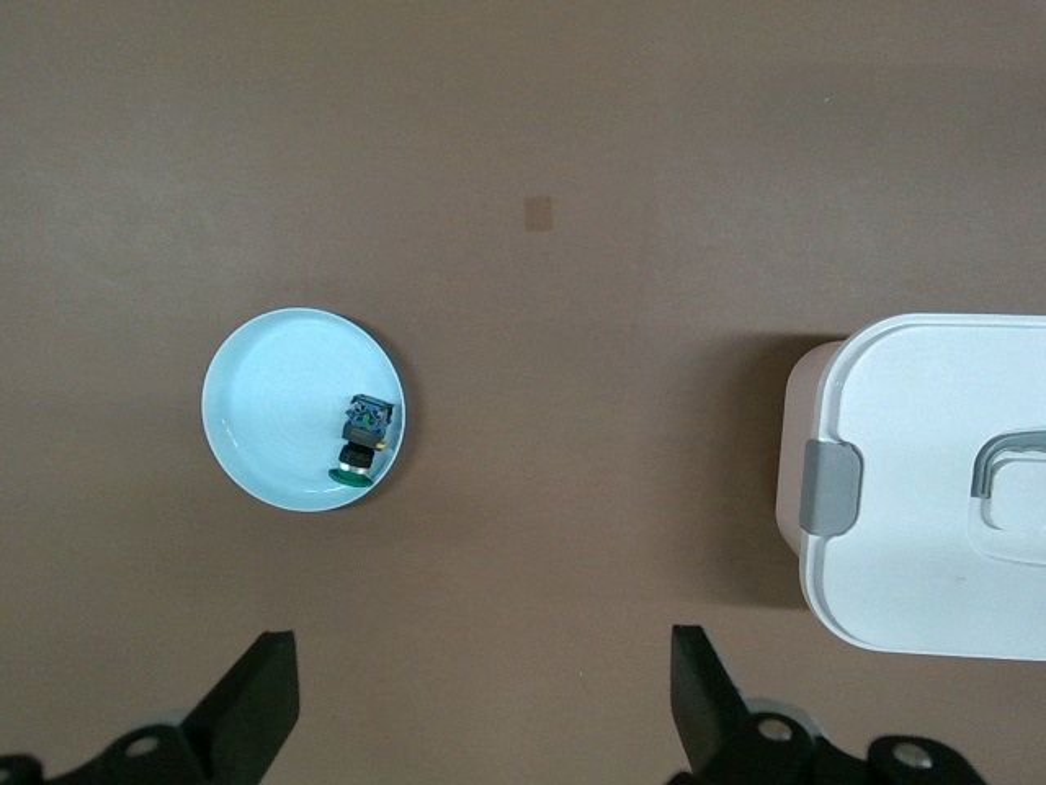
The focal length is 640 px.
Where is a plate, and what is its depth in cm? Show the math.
Position in the image: (268, 393)
Opposite edges: (201, 409), (404, 409)
Apparent size = 404 - 201 = 203 px
Actual size ~ 18.4 cm
Depth = focal length * actual size / apparent size = 640 * 18.4 / 203 = 58.0 cm
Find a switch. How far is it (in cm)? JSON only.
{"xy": [363, 439], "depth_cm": 55.6}
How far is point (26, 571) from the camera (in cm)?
61.5
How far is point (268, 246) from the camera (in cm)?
57.0
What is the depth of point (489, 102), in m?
0.549
